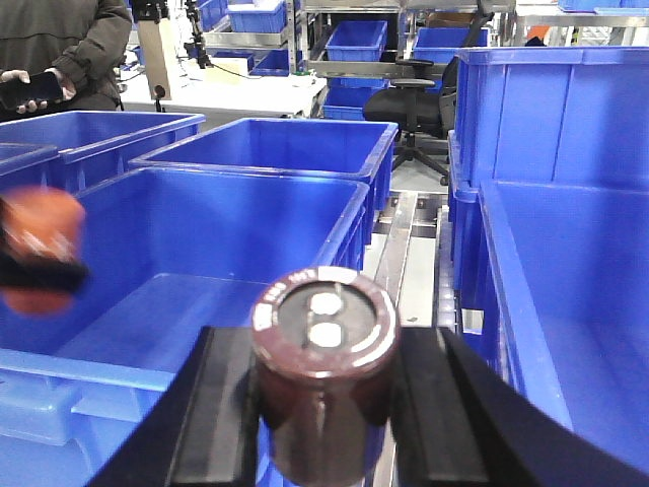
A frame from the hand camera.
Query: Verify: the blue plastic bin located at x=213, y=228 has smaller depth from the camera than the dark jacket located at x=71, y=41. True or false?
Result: True.
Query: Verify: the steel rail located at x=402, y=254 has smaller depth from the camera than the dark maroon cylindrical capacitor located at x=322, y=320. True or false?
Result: False.
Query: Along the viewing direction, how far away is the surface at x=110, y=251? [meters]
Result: Depth: 0.607 meters.
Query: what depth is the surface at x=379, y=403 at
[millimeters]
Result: The surface at x=379, y=403 sits about 84 millimeters away.
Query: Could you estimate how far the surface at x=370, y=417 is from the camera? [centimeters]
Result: Close to 8.2 centimeters.
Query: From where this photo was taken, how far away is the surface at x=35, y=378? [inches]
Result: I'd estimate 11.0 inches.
